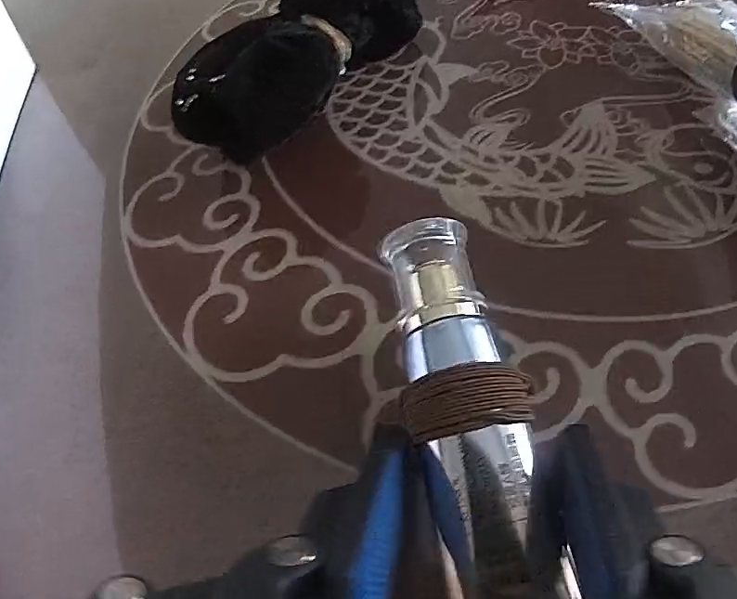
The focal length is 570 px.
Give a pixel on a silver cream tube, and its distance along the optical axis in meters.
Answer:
[480,446], 0.108 meters

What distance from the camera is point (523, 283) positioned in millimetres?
149

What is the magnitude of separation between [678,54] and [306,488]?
18.2 cm

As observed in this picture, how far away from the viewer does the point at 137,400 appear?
0.152 metres

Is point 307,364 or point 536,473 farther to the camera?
point 307,364

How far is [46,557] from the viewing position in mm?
133

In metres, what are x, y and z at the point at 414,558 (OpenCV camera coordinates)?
(0.009, 0.058, 0.119)

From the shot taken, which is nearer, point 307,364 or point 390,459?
point 390,459

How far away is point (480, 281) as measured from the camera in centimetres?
15.2

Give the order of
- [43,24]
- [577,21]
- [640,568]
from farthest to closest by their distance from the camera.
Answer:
[43,24] > [577,21] > [640,568]

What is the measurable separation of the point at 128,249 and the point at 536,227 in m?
0.132

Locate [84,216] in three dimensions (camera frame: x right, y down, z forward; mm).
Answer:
(-108, -30, 196)

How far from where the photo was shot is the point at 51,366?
16.4 cm

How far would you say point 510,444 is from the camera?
4.22 inches

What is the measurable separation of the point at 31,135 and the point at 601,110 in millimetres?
254

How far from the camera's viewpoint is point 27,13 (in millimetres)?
335

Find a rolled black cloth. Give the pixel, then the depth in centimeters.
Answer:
(296, 64), 16.2 centimeters

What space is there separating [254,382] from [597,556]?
99mm

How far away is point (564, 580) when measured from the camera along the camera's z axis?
92mm
